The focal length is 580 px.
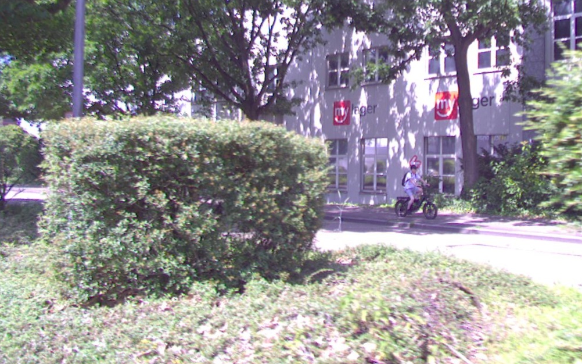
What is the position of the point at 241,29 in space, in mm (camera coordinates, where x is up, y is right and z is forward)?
(7124, -2290, 28139)

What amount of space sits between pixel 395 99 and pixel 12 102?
24.5 meters

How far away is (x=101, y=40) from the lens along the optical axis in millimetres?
34086

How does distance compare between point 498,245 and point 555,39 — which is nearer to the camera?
point 498,245

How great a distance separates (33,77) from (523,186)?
88.2 feet

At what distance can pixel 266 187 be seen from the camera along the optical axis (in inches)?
207

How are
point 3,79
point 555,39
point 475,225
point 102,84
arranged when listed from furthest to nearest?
point 3,79, point 102,84, point 555,39, point 475,225

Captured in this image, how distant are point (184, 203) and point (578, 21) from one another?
78.2ft

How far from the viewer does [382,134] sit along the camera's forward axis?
3154 cm

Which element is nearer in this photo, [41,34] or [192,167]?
[192,167]

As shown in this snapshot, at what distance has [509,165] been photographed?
18224mm

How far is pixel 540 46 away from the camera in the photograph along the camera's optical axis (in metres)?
24.2

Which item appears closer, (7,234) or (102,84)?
(7,234)

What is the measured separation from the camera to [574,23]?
23.3 metres

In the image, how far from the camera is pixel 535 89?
21.6 meters

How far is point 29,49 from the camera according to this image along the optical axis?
75.8 feet

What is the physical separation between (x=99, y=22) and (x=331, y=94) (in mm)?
13110

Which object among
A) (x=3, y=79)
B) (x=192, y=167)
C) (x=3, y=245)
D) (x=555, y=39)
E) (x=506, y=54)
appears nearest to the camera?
(x=192, y=167)

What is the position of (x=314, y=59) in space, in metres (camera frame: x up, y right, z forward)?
(7.36, 1.52, 35.65)

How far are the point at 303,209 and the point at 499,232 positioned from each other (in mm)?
10633

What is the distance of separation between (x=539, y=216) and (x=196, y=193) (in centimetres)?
1463

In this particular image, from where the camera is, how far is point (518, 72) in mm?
25093

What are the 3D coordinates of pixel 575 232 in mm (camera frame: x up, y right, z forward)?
(-1266, 7151, 13789)
